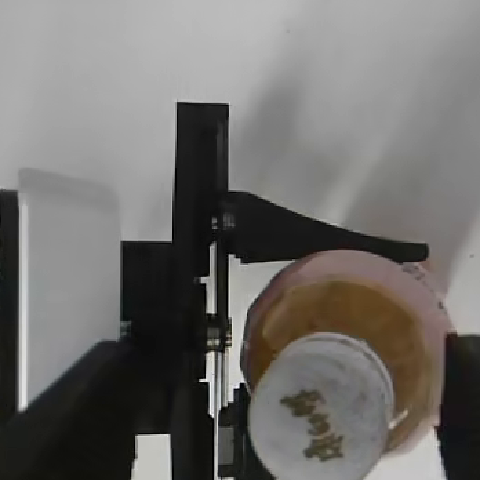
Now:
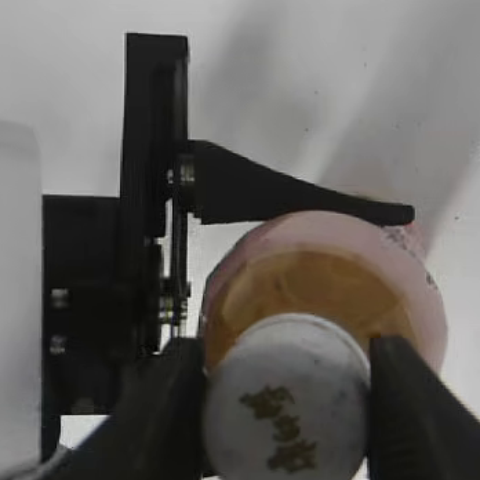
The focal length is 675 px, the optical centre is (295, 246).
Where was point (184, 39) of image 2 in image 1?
[226, 106]
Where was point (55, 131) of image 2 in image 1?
[104, 187]
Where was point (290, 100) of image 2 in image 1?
[314, 153]
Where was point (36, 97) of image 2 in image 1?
[87, 156]
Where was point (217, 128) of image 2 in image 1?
[249, 180]
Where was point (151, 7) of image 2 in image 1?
[189, 75]
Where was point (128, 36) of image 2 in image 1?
[178, 105]
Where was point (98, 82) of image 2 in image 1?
[142, 142]
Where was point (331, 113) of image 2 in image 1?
[352, 165]
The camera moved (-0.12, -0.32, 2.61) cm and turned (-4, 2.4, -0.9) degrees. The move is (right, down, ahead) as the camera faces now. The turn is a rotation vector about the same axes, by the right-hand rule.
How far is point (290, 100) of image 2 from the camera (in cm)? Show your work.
In image 1: (314, 153)
Lens distortion: small
With the camera's turn undone = (314, 153) rotated by (4, -2.4, 0.9) degrees = (288, 105)
Parallax in y = 105 - 100 = 5 px, too small to triangulate
Depth ≈ 30.1 cm
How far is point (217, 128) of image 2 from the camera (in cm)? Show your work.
In image 1: (249, 180)
Lens distortion: small
With the camera's turn undone = (249, 180) rotated by (4, -2.4, 0.9) degrees = (221, 131)
Parallax in x = 221 - 217 = 4 px, too small to triangulate
Depth ≈ 30.6 cm
